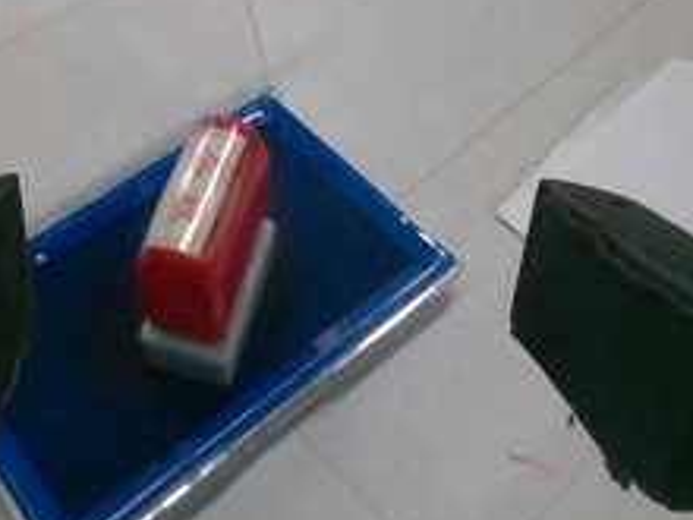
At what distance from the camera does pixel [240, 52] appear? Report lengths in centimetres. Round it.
25
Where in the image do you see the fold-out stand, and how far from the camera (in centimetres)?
Not in the image.
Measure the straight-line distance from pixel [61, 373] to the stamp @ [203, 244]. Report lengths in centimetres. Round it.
6
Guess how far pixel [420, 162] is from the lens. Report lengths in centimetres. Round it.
24
